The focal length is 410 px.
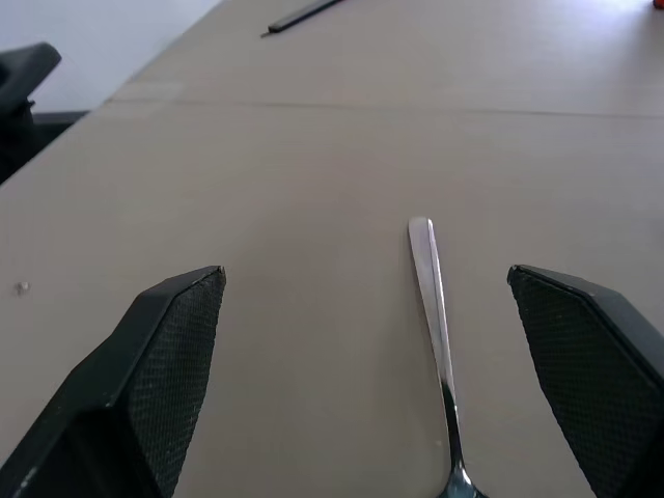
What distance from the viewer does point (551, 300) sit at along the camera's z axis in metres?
0.08

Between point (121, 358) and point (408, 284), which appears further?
point (408, 284)

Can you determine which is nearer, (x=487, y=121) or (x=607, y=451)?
(x=607, y=451)

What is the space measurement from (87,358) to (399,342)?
115mm

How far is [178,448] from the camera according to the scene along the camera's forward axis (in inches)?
2.76

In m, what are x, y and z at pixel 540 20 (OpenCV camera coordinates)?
(0.182, -0.206, 0.363)

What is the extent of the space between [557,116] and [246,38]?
332 millimetres

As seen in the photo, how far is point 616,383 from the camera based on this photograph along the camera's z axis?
0.210 feet

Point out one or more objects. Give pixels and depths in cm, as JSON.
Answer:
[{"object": "spoon", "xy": [436, 321], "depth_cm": 16.0}]

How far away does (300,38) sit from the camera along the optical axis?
41.7 cm

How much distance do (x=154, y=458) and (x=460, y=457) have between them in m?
0.09

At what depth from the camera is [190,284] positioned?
8.2 cm

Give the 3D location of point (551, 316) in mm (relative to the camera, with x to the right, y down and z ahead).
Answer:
(44, 14, 84)

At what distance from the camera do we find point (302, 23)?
17.62 inches

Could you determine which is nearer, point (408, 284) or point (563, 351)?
point (563, 351)

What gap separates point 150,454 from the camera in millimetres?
61

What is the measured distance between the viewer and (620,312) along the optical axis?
69mm

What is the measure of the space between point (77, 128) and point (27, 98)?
0.973ft
